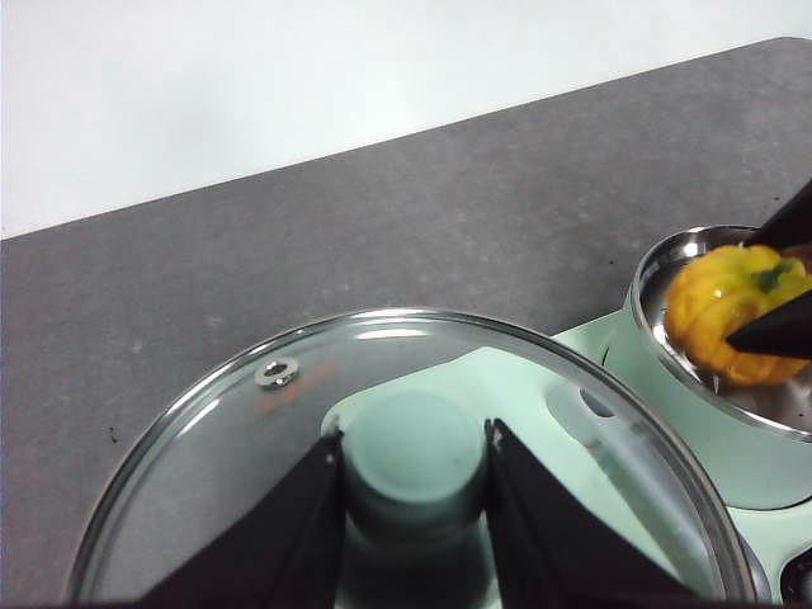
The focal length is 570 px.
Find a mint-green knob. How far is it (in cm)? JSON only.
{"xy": [412, 444], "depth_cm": 11.0}
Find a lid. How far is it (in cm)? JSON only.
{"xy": [373, 373], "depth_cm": 18.0}
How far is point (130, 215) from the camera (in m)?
0.606
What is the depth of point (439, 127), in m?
0.727
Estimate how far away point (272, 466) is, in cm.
16.0
